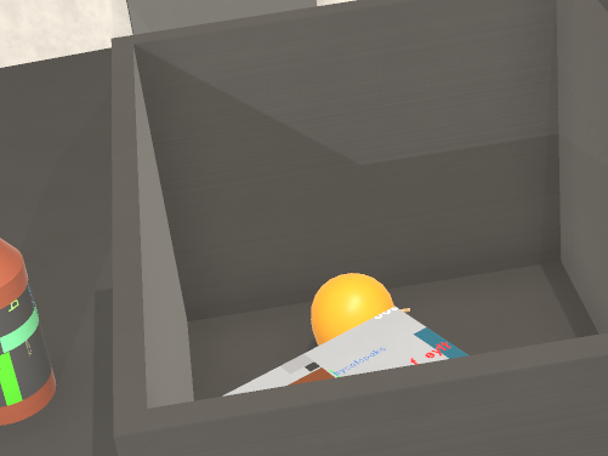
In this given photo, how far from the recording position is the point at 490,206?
3.192ft

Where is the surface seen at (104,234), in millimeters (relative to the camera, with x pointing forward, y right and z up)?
(1114, -160, -5)

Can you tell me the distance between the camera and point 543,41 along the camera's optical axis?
35.93 inches

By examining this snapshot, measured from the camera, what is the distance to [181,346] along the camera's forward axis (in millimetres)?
871

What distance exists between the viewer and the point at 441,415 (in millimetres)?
564

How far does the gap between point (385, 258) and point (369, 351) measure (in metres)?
0.178

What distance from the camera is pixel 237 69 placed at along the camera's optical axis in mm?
897

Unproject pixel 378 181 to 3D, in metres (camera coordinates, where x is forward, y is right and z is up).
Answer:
(0.952, 0.051, 0.032)

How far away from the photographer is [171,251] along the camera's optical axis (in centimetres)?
93.6

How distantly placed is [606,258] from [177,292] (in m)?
0.280

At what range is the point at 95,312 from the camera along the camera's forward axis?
1021 millimetres

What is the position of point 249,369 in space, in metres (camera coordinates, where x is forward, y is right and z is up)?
(0.936, -0.037, -0.095)

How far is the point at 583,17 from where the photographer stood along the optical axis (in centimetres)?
84.1

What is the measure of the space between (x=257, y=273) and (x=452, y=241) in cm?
13.9

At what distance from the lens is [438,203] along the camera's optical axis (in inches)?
38.05
